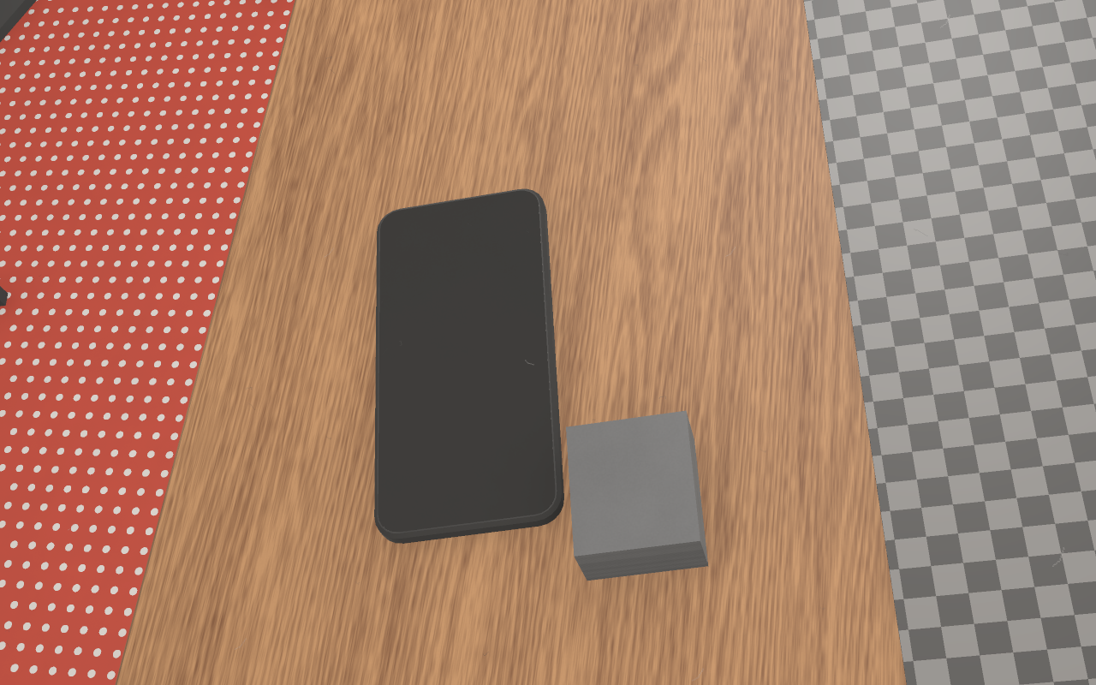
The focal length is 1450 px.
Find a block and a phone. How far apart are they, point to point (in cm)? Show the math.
Block: pixel (635, 497), depth ≈ 50.3 cm
Phone: pixel (466, 370), depth ≈ 56.1 cm
Gap in the image plane ≈ 7.5 cm
Depth gap = 56.1 − 50.3 = 5.8 cm
Distance = √(gap in the image plane² + depth gap²) = √(7.5² + 5.8²) = 9.5 cm
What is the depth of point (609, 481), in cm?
50.8
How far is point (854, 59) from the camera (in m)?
0.601
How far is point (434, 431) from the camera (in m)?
0.551
